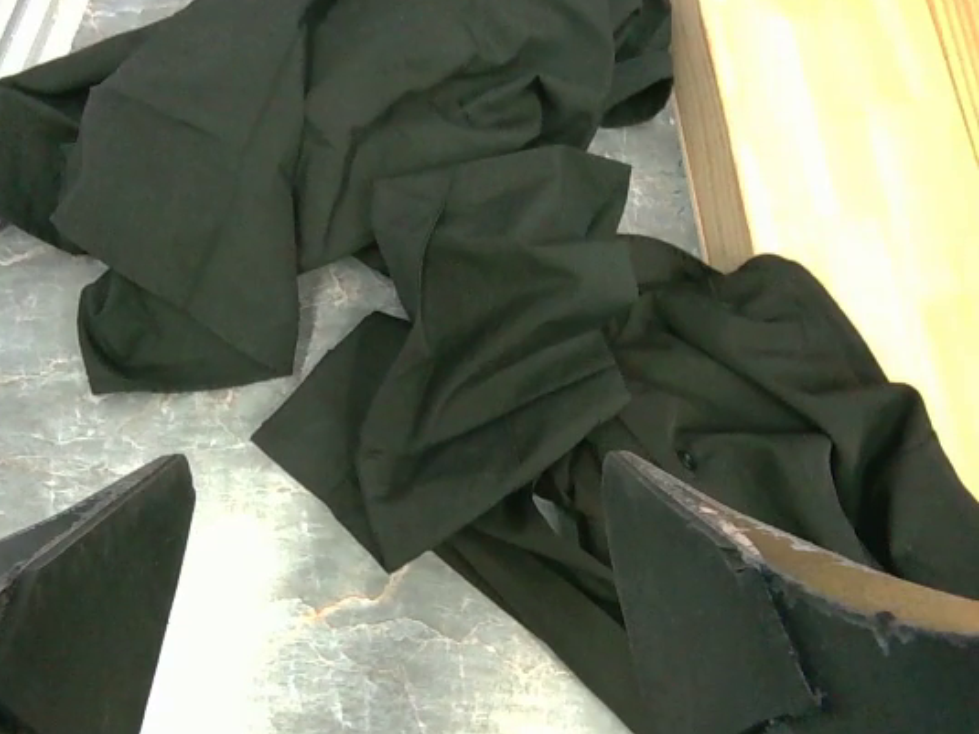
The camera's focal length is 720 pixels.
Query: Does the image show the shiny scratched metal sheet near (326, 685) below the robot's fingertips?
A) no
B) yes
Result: B)
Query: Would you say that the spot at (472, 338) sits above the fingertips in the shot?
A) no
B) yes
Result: B)
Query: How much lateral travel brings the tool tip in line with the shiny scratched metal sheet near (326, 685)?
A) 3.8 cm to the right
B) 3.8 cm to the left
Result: B)
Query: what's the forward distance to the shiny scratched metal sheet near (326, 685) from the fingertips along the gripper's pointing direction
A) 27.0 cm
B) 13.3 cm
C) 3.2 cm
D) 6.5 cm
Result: C)
